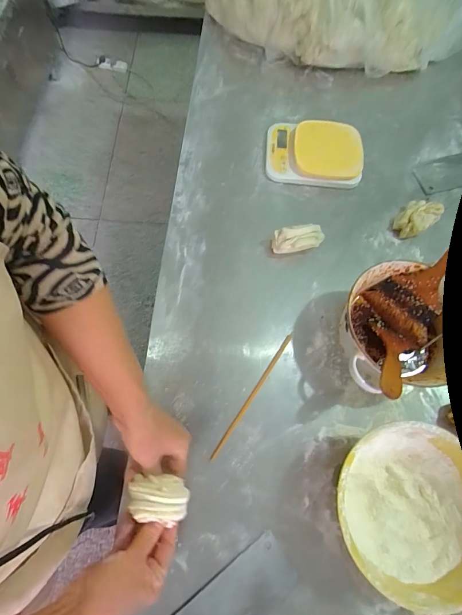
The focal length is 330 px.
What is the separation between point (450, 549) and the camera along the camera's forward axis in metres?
0.435

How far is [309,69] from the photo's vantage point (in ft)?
2.555

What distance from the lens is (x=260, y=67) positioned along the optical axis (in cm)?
80.0

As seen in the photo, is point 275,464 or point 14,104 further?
point 14,104

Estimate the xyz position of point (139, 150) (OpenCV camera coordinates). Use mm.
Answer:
(-460, -784, 1638)

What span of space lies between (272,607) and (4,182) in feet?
1.923

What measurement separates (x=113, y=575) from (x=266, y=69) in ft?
3.284

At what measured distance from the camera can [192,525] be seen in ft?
1.556

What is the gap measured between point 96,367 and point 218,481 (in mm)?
264

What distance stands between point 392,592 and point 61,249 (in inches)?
20.90

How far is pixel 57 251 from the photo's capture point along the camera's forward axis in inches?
12.46

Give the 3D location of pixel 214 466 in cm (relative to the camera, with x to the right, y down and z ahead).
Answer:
(-2.5, 24.2, 49.9)

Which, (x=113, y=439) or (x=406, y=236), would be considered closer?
(x=406, y=236)

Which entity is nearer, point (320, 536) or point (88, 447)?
point (88, 447)

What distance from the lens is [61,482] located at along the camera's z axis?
0.324m

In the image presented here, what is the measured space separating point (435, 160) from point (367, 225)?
0.232 metres

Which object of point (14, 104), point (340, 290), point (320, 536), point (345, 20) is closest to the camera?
point (320, 536)

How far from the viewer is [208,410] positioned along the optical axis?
1.728 feet

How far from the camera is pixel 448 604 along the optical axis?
1.240 ft

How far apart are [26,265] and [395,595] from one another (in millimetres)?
543

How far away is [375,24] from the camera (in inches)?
27.70

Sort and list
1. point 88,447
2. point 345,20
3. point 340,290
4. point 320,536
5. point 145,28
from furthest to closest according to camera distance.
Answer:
point 145,28 > point 345,20 > point 340,290 > point 320,536 > point 88,447

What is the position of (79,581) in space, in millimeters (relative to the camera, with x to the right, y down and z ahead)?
(-161, 292, 349)
